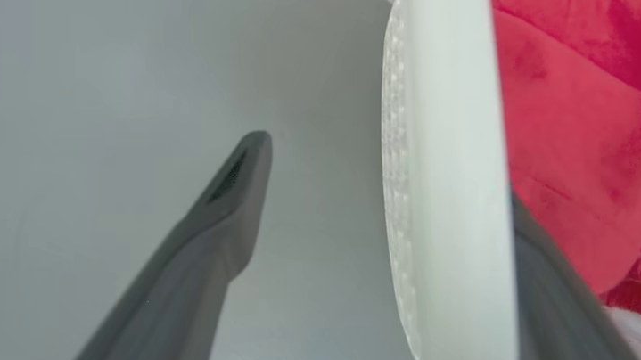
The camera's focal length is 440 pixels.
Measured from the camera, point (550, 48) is 12 cm away.
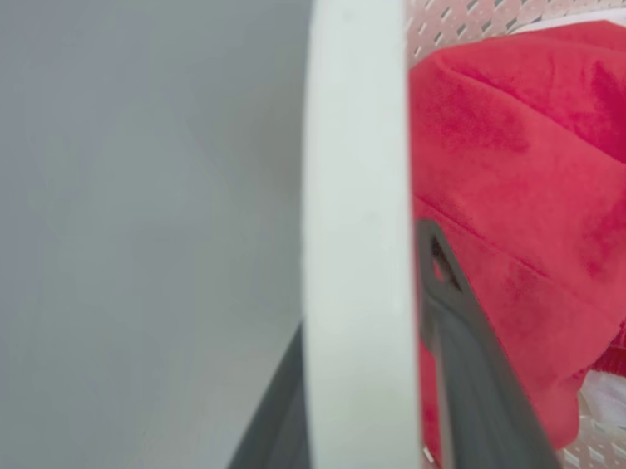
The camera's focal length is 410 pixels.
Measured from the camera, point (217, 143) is 21 cm away.
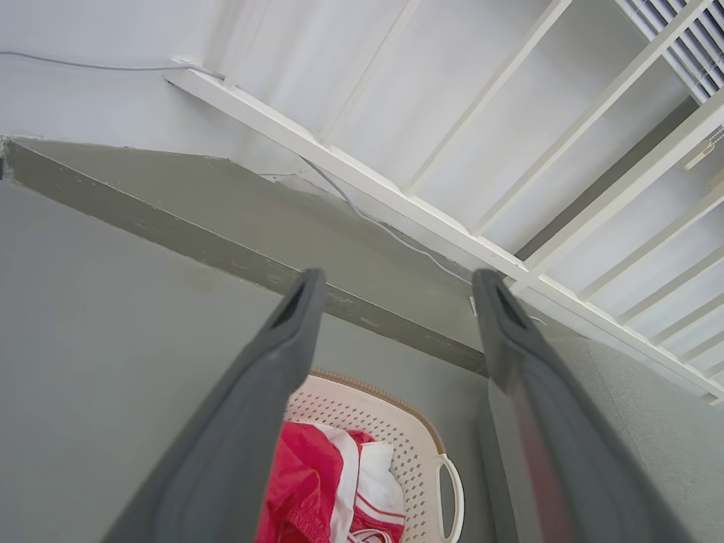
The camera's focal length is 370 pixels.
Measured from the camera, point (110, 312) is 57 cm away.
